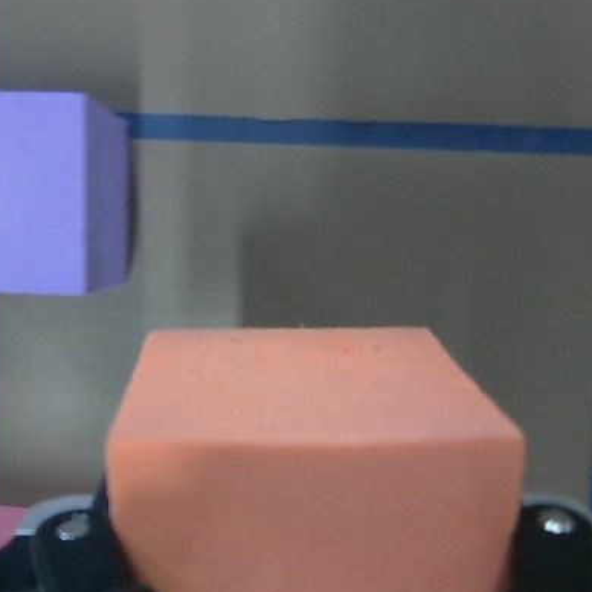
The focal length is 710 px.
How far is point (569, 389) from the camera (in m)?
0.255
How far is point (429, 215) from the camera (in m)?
0.256
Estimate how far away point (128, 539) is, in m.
0.107
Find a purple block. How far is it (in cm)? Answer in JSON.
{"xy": [11, 180], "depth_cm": 21.3}
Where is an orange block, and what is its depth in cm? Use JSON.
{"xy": [316, 482], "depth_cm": 10.6}
